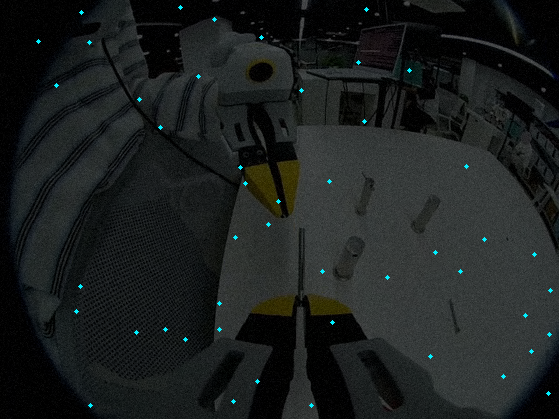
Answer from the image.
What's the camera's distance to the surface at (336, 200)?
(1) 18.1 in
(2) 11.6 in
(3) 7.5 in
(2)
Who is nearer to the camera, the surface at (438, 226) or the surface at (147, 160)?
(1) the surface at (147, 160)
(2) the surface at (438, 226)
(1)
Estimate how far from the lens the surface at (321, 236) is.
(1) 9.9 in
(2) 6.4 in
(1)
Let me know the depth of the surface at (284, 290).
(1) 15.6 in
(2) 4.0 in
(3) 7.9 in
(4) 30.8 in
(3)
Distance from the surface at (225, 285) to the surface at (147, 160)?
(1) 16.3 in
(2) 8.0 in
(2)
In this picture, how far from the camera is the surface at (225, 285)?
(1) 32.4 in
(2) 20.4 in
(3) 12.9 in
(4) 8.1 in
(4)
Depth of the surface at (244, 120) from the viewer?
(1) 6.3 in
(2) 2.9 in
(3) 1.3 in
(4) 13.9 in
(1)
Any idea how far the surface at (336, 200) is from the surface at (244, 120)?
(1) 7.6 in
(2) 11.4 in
(1)
